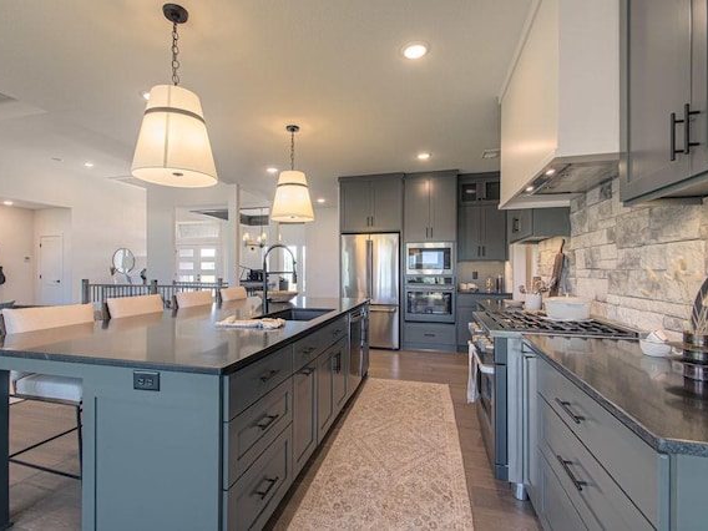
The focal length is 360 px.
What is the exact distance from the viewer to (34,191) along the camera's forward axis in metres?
6.24

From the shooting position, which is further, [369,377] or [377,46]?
[369,377]

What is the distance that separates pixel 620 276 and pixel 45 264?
937 cm

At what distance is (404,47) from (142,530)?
289 centimetres

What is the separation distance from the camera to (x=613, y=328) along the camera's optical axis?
1987mm

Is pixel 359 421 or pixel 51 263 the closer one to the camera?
pixel 359 421

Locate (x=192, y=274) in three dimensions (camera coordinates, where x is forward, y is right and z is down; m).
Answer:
(10.54, -4.76, 0.28)

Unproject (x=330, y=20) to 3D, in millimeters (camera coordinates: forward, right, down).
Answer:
(2147, -140, -1449)

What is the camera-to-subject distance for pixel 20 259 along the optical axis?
713cm

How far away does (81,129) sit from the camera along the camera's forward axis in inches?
163

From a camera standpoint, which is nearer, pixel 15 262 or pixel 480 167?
pixel 480 167

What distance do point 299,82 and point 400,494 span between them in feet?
9.51

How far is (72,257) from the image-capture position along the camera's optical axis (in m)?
7.06

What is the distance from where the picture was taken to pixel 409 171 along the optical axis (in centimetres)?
551

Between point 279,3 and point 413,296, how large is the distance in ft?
13.9

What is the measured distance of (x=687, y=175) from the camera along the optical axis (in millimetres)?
1123

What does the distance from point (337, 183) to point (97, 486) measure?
5.53m

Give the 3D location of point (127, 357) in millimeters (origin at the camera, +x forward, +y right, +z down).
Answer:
(1327, -844, 341)

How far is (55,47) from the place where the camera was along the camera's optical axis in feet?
7.68

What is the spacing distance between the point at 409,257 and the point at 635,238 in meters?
3.63

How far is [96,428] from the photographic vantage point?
1.34m

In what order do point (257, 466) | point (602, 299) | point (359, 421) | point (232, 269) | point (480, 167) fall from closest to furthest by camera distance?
point (257, 466) < point (602, 299) < point (359, 421) < point (480, 167) < point (232, 269)

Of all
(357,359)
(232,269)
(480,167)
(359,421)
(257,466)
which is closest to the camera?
(257,466)
